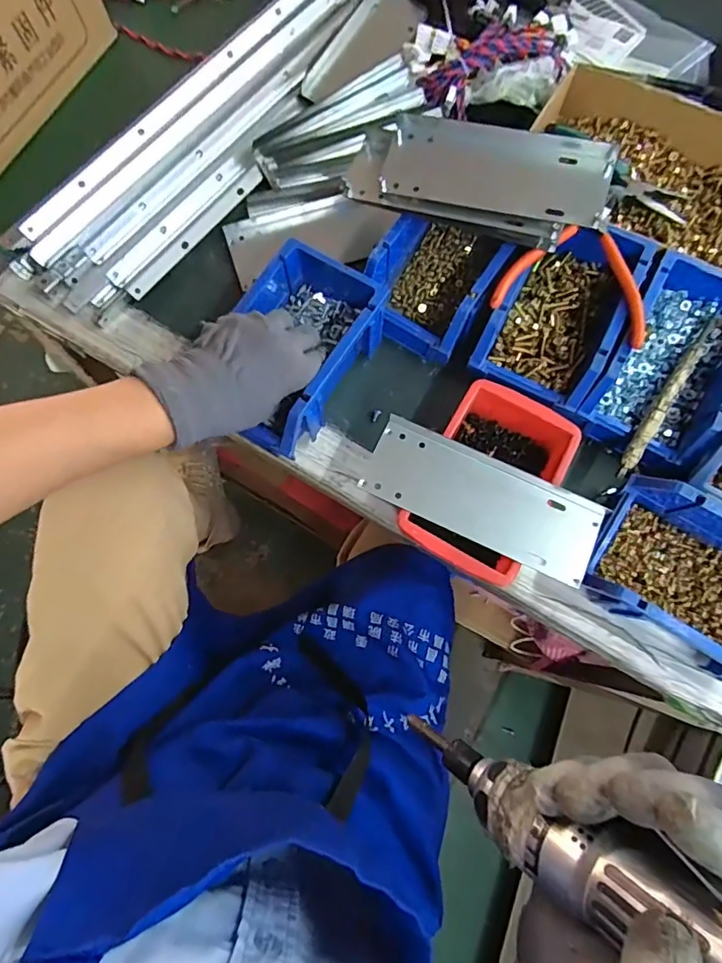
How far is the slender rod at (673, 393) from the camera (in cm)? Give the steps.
Edge pixels: (719, 313), (617, 476)
True size ≈ 16.2 cm
Size in pixels = √((719 - 617)² + (476 - 313)²) = 192 px
Focal length ≈ 510 px
Distance from the camera = focal length · true size / size in pixels = 510 · 16.2 / 192 = 43.0 cm
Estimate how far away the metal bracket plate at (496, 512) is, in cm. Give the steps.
Edge pixels: (371, 453), (592, 551)
True size ≈ 18.9 cm
Size in pixels = √((592 - 371)² + (551 - 453)²) = 242 px
Distance from the camera = focal length · true size / size in pixels = 510 · 18.9 / 242 = 39.8 cm
